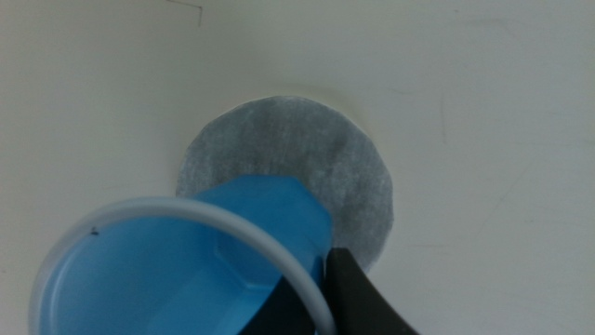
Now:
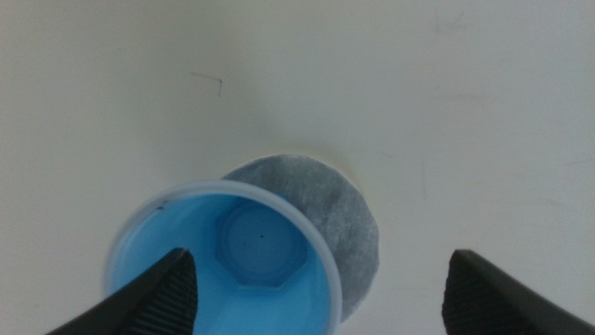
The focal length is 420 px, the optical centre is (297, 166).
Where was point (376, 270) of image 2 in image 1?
[389, 226]
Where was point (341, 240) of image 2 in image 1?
[349, 194]
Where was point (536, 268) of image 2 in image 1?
[575, 218]
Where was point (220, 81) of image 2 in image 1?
[197, 8]
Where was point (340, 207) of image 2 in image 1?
[347, 155]
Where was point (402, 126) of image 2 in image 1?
[419, 55]
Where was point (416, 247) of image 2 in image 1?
[436, 198]
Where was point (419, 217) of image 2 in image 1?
[440, 164]
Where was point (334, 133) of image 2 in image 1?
[337, 68]
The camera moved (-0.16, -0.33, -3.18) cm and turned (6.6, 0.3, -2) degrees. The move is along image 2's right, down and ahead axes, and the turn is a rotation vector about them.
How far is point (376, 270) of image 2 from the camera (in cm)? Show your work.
In image 1: (389, 226)
Lens distortion: small
Corrected for the turn = (389, 226) rotated by (-6.6, -0.3, 2) degrees = (386, 280)
Parallax in x = 386 - 376 = 10 px
Pixels from centre = 386 - 297 = 89 px
Depth = (focal length · move right - pixels from centre · move ahead) / parallax = (420 · (-0.16) - 89 · (-3.18)) / 10 = (-67.2 - (-283.02)) / 10 = 215.82 / 10 = 21.6 cm
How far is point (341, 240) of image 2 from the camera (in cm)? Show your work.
In image 1: (349, 194)
Lens distortion: small
Corrected for the turn = (349, 194) rotated by (-6.6, -0.3, 2) degrees = (346, 245)
Parallax in x = 346 - 341 = 5 px, too small to triangulate
Depth ≈ 21.0 cm
